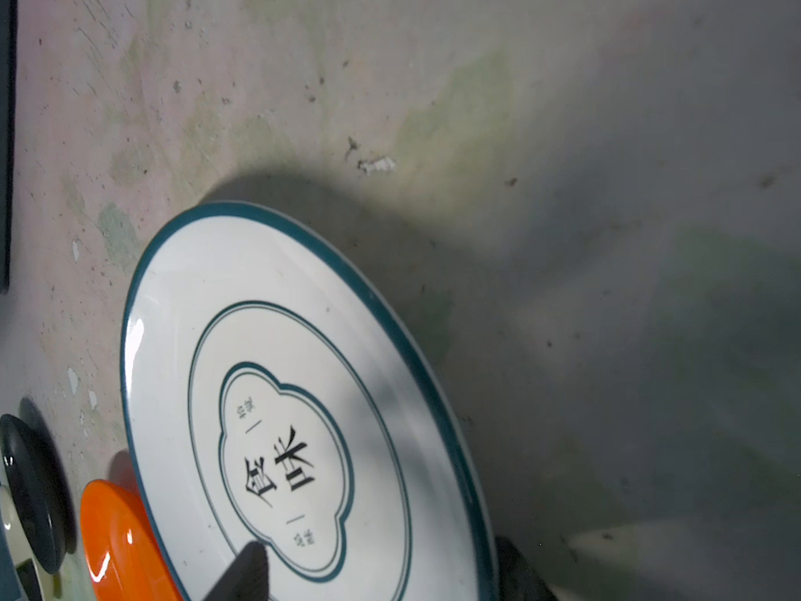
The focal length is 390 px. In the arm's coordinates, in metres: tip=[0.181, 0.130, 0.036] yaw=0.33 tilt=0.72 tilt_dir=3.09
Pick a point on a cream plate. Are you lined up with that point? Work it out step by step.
Cream plate: at (294, 437)
Going straight down, the gripper lands at: (397, 528)
Offset right in the image: about -0.043 m
Offset up in the image: about 0.011 m
Image right, in the arm's axes = (cos(yaw), sin(yaw)) = (cos(0.33), sin(0.33)) = (0.946, 0.324)
Image up, in the arm's axes = (-sin(yaw), cos(yaw)) = (-0.324, 0.946)
Move = offset right * image right + offset up * image up = -0.043 * (0.946, 0.324) + 0.011 * (-0.324, 0.946) = (-0.044, -0.004) m
New position = tip + move = (0.181, 0.130) + (-0.044, -0.004) = (0.137, 0.126) m
Length of the move = sqrt((-0.044)^2 + (-0.004)^2) = 0.044 m
Lined up (within 0.02 m)? 0.044 >= 0.02, so no
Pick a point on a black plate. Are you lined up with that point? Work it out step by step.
Black plate: at (45, 477)
Going straight down, the gripper lands at: (397, 528)
Offset right in the image: about -0.359 m
Offset up in the image: about -0.114 m, ignoring height (the point only appears above the landing spot because of the viewpoint)
Image right, in the arm's axes = (cos(yaw), sin(yaw)) = (cos(0.33), sin(0.33)) = (0.946, 0.324)
Image up, in the arm's axes = (-sin(yaw), cos(yaw)) = (-0.324, 0.946)
Move = offset right * image right + offset up * image up = -0.359 * (0.946, 0.324) + (-0.114) * (-0.324, 0.946) = (-0.303, -0.224) m
New position = tip + move = (0.181, 0.130) + (-0.303, -0.224) = (-0.122, -0.094) m
Length of the move = sqrt((-0.303)^2 + (-0.224)^2) = 0.377 m
Lined up (within 0.02 m)? 0.377 >= 0.02, so no
